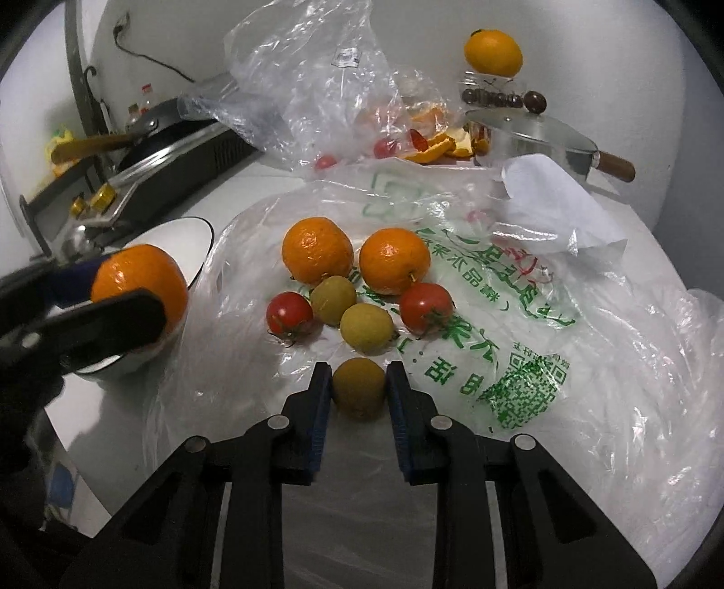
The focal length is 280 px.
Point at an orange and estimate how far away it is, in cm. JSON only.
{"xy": [393, 256], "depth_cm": 14.3}
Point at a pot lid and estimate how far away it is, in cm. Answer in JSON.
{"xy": [536, 127], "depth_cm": 22.3}
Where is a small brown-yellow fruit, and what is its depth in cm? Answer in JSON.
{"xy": [358, 381], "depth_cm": 11.0}
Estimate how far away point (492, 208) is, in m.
0.125
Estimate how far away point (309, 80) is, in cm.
24.7
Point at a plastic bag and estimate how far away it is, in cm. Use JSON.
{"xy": [587, 338], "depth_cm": 11.5}
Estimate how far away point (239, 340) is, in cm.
14.4
